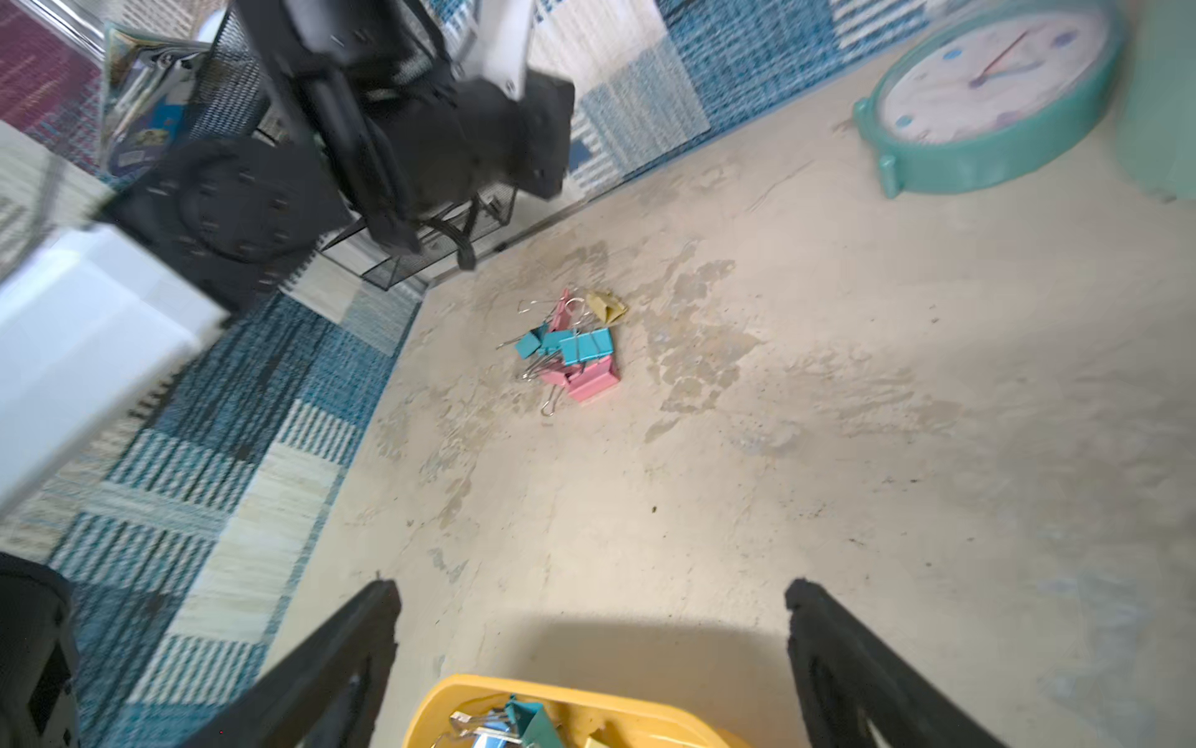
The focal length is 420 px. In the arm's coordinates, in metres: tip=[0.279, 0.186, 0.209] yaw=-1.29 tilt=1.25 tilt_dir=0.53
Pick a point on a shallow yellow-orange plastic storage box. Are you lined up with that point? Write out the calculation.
Shallow yellow-orange plastic storage box: at (451, 697)
Going straight down, the gripper lands at: (819, 693)
Offset right in the image ≈ -0.219 m
Offset up in the image ≈ 0.004 m
Image right, in the arm's axes = (cos(yaw), sin(yaw)) = (cos(-1.29), sin(-1.29)) = (0.277, -0.961)
Image up, in the arm's axes = (-sin(yaw), cos(yaw)) = (0.961, 0.277)
Move = offset right * image right + offset up * image up = -0.219 * (0.277, -0.961) + 0.004 * (0.961, 0.277) = (-0.057, 0.212) m
Goal = tip + move = (0.279, 0.186) + (-0.057, 0.212) = (0.222, 0.398) m
Distance to move = sqrt((-0.057)^2 + 0.212^2) = 0.220 m
Lined up (within 0.02 m)? 0.220 >= 0.02, so no
